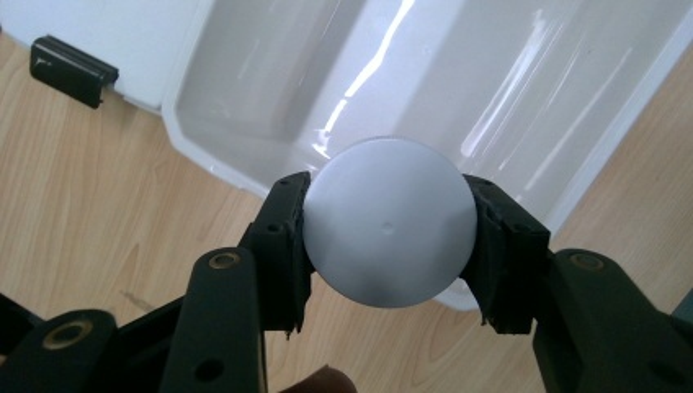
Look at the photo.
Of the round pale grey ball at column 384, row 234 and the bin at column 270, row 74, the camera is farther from the bin.
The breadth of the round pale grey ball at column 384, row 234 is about 4.3 cm.
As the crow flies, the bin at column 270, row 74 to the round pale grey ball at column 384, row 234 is 20.3 cm.
